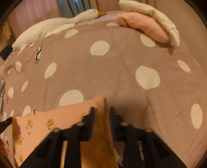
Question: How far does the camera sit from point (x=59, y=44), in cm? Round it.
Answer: 27 centimeters.

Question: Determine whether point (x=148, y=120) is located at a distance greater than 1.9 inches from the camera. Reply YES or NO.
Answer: YES.

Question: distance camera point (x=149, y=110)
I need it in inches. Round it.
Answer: 5 inches.

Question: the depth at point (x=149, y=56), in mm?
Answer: 205 millimeters.

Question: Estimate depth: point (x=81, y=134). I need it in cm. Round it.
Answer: 7 centimeters.

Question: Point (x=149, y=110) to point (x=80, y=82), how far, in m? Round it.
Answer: 0.17 meters.

